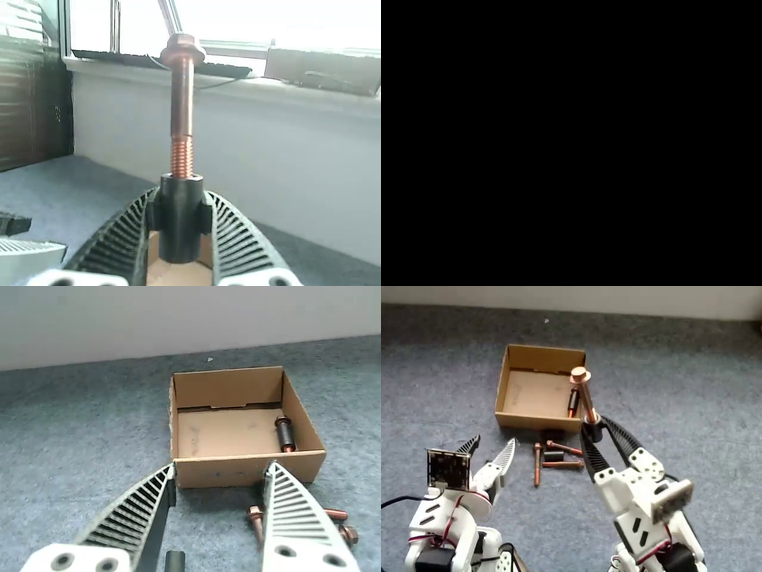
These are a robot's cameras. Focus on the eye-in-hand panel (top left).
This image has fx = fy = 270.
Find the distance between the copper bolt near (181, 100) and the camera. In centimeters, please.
12.0 cm
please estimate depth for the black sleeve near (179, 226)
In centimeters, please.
11.3 cm
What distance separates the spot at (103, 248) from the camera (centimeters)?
8.5 cm
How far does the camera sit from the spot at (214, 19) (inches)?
23.3 in
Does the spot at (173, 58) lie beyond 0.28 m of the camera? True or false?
false
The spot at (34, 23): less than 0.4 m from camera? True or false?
false
